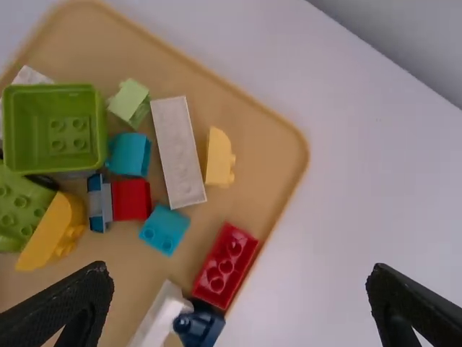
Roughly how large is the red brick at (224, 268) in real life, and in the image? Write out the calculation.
True size: about 6.6 cm
Edge pixels: (207, 302), (244, 230)
Size in pixels = sqrt((244 - 207)^2 + (302 - 230)^2) = 81 px
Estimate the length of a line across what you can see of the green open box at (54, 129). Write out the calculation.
True size: about 6.6 cm
Edge pixels: (54, 84), (54, 172)
Size in pixels = 172 - 84 = 88 px
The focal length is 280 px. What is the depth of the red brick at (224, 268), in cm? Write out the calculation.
Distance from the camera = focal length * true size / size in pixels = 280 * 6.6 / 81 = 22.8 cm
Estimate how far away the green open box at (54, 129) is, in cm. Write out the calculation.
Distance from the camera = focal length * true size / size in pixels = 280 * 6.6 / 88 = 21.0 cm
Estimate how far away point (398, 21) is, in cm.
28.6
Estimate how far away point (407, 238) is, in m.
0.295
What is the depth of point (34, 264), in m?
0.208
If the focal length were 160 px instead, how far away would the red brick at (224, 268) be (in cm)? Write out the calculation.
Distance from the camera = focal length * true size / size in pixels = 160 * 6.6 / 81 = 13.0 cm
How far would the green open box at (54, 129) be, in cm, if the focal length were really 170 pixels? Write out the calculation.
Distance from the camera = focal length * true size / size in pixels = 170 * 6.6 / 88 = 12.8 cm
